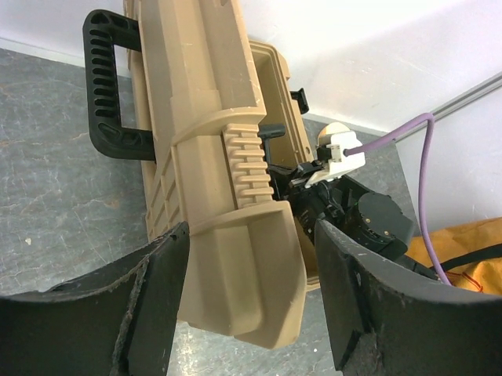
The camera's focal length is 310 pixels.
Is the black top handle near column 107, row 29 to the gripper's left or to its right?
left
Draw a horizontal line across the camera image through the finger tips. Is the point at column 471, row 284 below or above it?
below
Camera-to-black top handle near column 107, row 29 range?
271mm
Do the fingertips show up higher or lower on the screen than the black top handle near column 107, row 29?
lower
